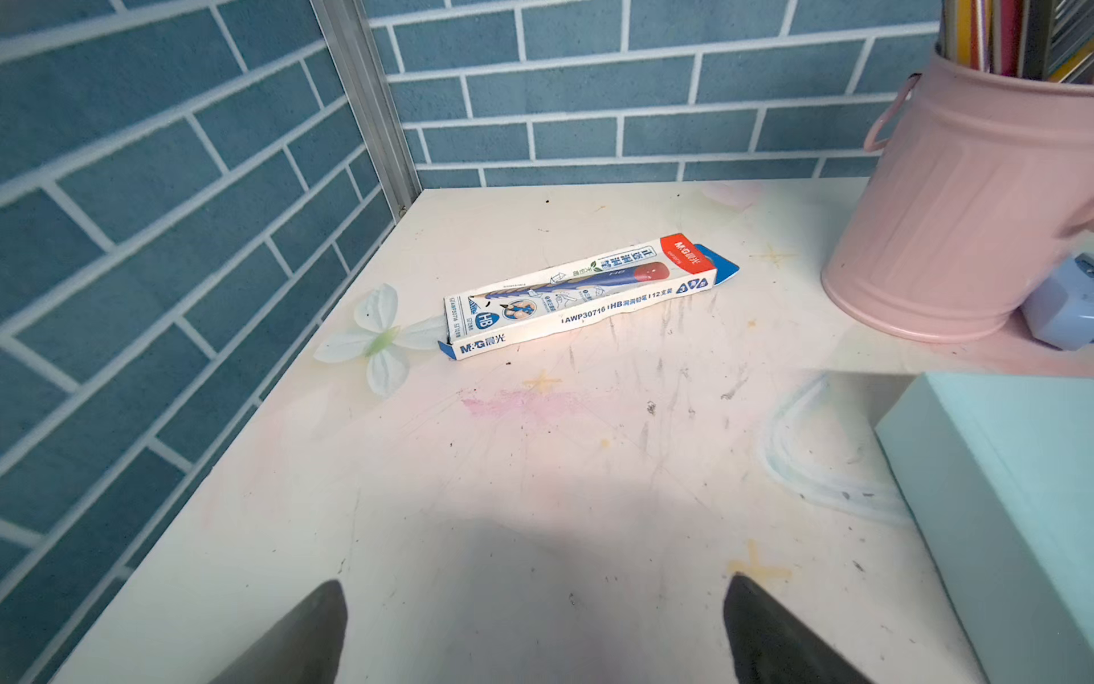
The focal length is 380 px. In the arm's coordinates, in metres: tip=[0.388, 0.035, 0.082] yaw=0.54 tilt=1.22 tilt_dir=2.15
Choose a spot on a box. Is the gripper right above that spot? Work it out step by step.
Box: at (571, 295)
Where the gripper would land: (548, 657)
Gap right in the image ≈ 0.024 m
Gap up in the image ≈ 0.188 m
Image right, in the arm's axes = (cos(yaw), sin(yaw)) = (cos(0.54), sin(0.54)) = (0.858, 0.514)
Image up, in the arm's axes = (-sin(yaw), cos(yaw)) = (-0.514, 0.858)
Move = gap right · image right + gap up · image up = 0.024 · (0.858, 0.514) + 0.188 · (-0.514, 0.858) = (-0.076, 0.174) m
Goal = tip + move = (0.388, 0.035) + (-0.076, 0.174) = (0.312, 0.209) m
Distance to move = √((-0.076)² + 0.174²) = 0.190 m
Lined up (within 0.02 m)? 0.190 ≥ 0.02, so no
